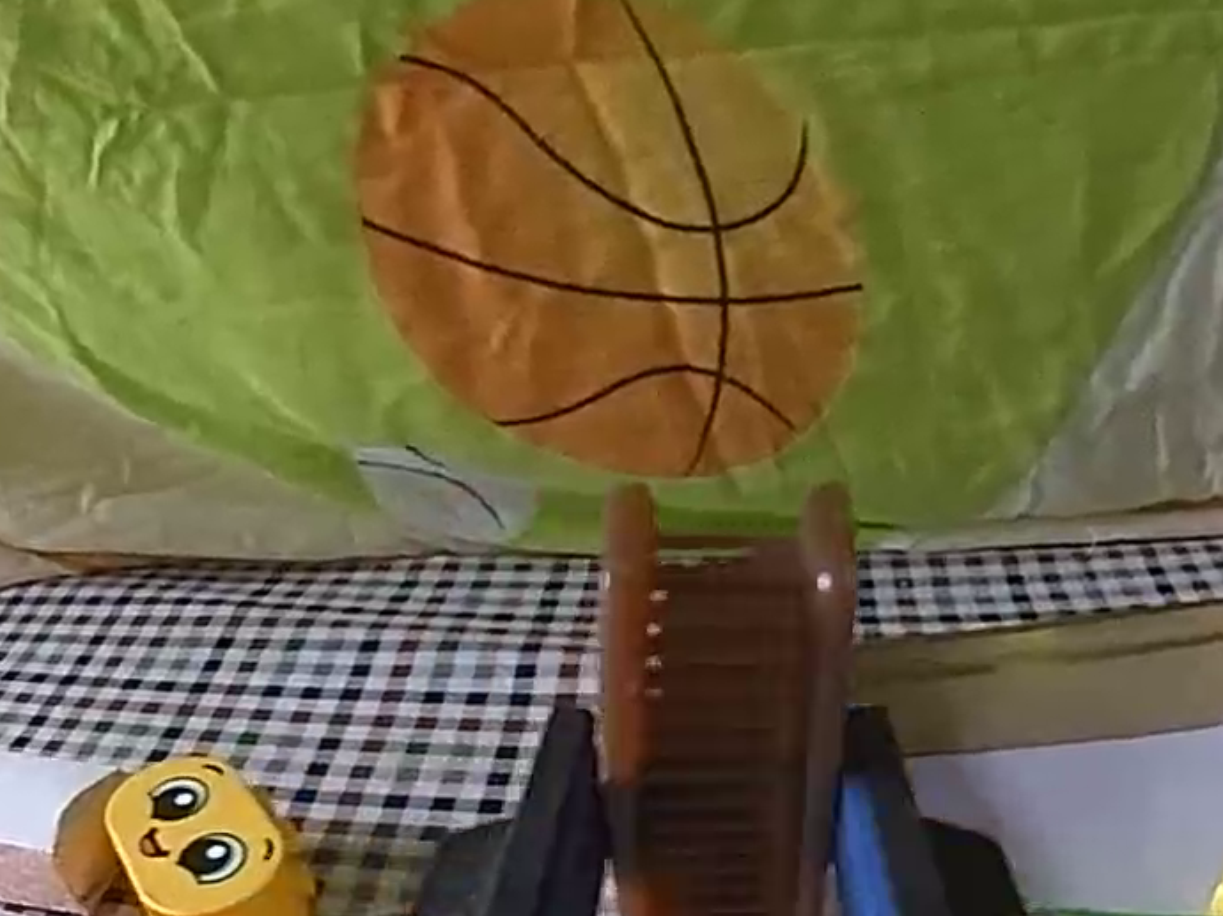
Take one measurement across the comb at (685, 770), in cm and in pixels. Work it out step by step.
Physical size ≈ 2.3 cm
Edges: (605, 770), (835, 770)
Apparent size = 835 − 605 = 230 px
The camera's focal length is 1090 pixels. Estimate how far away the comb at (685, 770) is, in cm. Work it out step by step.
Distance = focal length × physical size / apparent size = 1090 × 2.3 / 230 = 10.9 cm
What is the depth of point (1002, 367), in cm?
35.7
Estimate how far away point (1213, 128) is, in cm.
32.9
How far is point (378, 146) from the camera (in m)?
0.306
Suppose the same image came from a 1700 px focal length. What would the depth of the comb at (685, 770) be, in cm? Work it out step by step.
Distance = focal length × physical size / apparent size = 1700 × 2.3 / 230 = 17.0 cm
